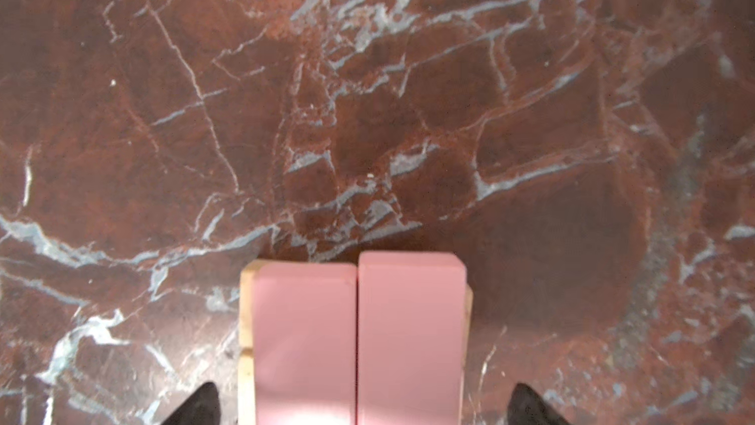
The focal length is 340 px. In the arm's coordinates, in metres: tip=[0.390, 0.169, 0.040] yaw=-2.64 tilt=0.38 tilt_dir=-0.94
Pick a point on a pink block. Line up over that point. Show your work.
Pink block: pixel (410, 284)
Going straight down, the gripper lands at: (357, 392)
Error right in the picture ≈ 0.015 m
Error up in the picture ≈ 0.029 m
Picture right, in the arm's axes = (cos(yaw), sin(yaw)) = (cos(-2.64), sin(-2.64)) = (-0.877, -0.481)
Picture up, in the arm's axes = (-sin(yaw), cos(yaw)) = (0.481, -0.877)
Move = error right × picture right + error up × picture up = 0.015 × (-0.877, -0.481) + 0.029 × (0.481, -0.877) = (0.001, -0.033) m
Target = tip + move = (0.390, 0.169) + (0.001, -0.033) = (0.391, 0.136) m
Length of the move = √(0.001² + (-0.033)²) = 0.033 m
Lined up before the move (within 0.02 m)? 0.033 ≥ 0.02, so no
